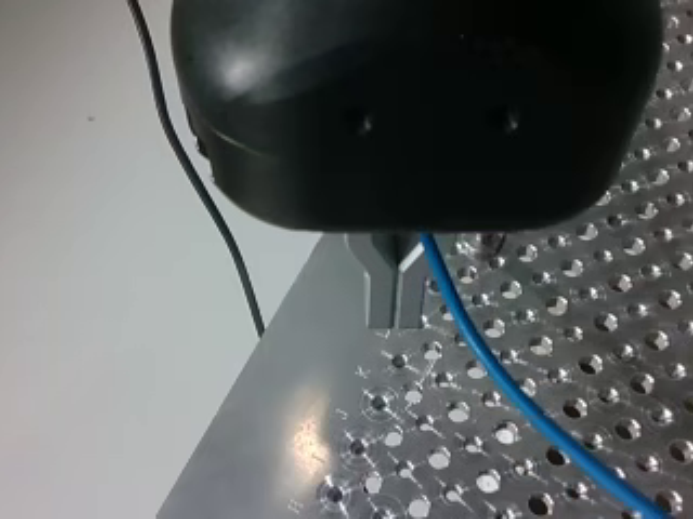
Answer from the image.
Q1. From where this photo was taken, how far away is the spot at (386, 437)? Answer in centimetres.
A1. 26.3

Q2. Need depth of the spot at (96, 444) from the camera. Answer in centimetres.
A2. 99.9

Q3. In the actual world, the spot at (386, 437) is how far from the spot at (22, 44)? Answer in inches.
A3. 60.9

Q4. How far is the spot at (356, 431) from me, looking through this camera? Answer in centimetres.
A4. 26.5

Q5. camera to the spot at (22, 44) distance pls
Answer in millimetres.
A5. 1499

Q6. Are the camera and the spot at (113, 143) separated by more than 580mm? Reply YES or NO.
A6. YES

